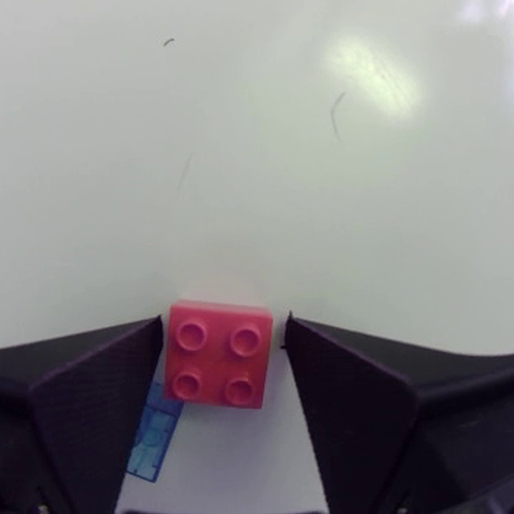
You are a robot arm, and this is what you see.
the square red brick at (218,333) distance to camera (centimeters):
10
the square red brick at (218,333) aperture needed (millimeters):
32
